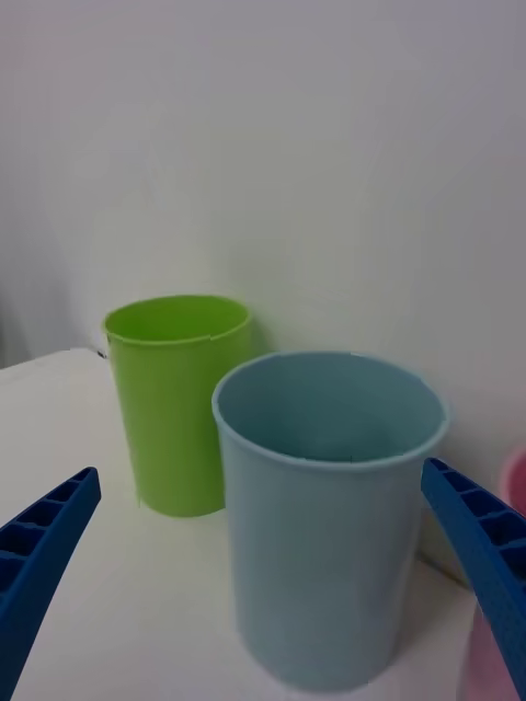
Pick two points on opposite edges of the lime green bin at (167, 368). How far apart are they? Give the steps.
True size ≈ 26.5 cm
Edge pixels: (172, 297), (215, 510)
Size in pixels = √((215 - 172)² + (510 - 297)²) = 217 px
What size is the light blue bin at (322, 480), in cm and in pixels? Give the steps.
True size ≈ 26.2 cm
Edge pixels: (267, 667), (344, 353)
Size in pixels = √((344 - 267)² + (667 - 353)²) = 323 px
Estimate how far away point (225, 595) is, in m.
0.409
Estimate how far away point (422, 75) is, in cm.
31.2
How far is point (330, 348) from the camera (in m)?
0.459
